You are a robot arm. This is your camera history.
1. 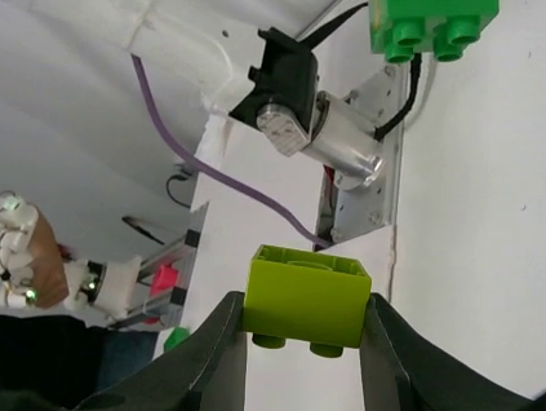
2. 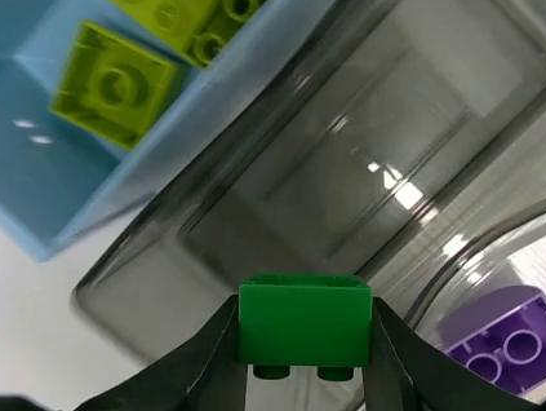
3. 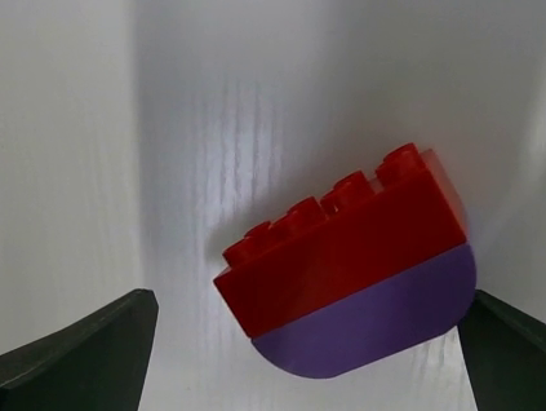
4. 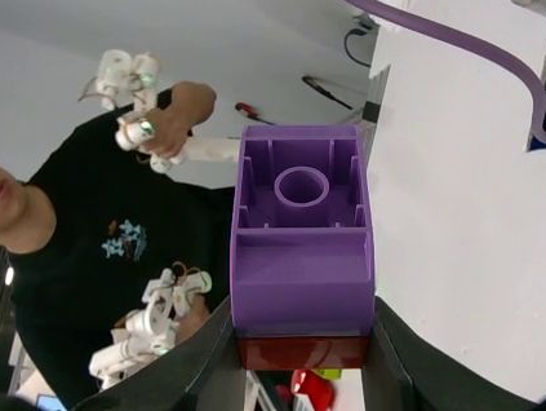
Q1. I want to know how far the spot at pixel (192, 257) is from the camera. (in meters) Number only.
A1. 1.080

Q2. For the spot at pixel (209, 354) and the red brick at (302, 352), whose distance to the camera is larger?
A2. red brick at (302, 352)

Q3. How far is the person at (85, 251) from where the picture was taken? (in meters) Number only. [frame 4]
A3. 1.015

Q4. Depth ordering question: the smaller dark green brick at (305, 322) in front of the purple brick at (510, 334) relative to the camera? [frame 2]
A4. Yes

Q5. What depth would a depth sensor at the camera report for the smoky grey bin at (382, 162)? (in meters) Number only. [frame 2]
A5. 0.187

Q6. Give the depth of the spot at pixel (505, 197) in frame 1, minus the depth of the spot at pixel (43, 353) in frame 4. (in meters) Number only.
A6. -0.598

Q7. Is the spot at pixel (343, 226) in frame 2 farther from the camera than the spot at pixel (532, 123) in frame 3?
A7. Yes

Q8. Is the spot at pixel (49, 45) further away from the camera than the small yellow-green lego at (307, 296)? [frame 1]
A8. Yes

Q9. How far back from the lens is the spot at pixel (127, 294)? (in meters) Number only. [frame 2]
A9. 0.209

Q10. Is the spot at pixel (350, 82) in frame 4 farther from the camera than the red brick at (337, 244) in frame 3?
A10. Yes

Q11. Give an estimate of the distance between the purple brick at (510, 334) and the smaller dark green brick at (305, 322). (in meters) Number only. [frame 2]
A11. 0.093

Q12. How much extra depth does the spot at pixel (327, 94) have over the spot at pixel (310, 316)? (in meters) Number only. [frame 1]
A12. 0.373

